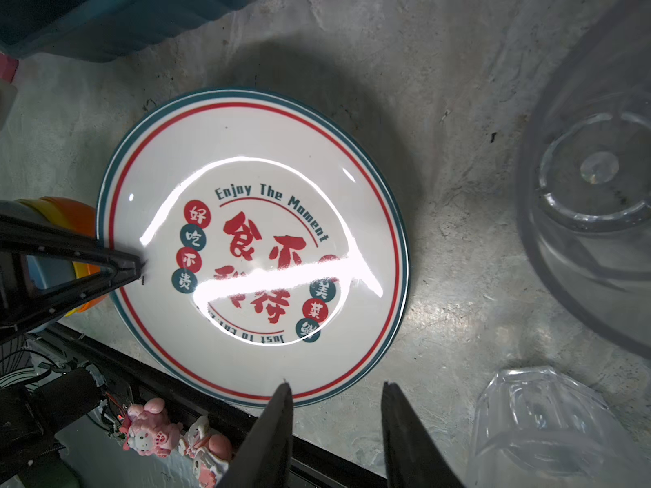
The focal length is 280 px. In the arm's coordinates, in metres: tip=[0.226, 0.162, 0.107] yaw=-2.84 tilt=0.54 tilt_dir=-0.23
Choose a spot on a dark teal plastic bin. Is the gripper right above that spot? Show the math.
Dark teal plastic bin: at (84, 29)
Where the gripper would land: (392, 308)
Error right in the picture: about -0.187 m
Error up in the picture: about 0.154 m
Picture right, in the arm's axes = (cos(yaw), sin(yaw)) = (cos(-2.84), sin(-2.84)) = (-0.955, -0.297)
Picture up, in the arm's axes = (-sin(yaw), cos(yaw)) = (0.297, -0.955)
Move = error right * picture right + error up * picture up = -0.187 * (-0.955, -0.297) + 0.154 * (0.297, -0.955) = (0.224, -0.092) m
New position = tip + move = (0.226, 0.162) + (0.224, -0.092) = (0.450, 0.070) m
Distance to move = sqrt(0.224^2 + (-0.092)^2) = 0.242 m
Lined up (within 0.02 m)? 0.242 >= 0.02, so no
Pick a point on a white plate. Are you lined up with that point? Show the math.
White plate: at (244, 196)
Where the gripper would land: (392, 308)
Error right in the picture: about -0.089 m
Error up in the picture: about 0.059 m
Picture right, in the arm's axes = (cos(yaw), sin(yaw)) = (cos(-2.84), sin(-2.84)) = (-0.955, -0.297)
Picture up, in the arm's axes = (-sin(yaw), cos(yaw)) = (0.297, -0.955)
Move = error right * picture right + error up * picture up = -0.089 * (-0.955, -0.297) + 0.059 * (0.297, -0.955) = (0.103, -0.030) m
New position = tip + move = (0.226, 0.162) + (0.103, -0.030) = (0.329, 0.132) m
Distance to move = sqrt(0.103^2 + (-0.030)^2) = 0.107 m
Lined up (within 0.02 m)? 0.107 >= 0.02, so no
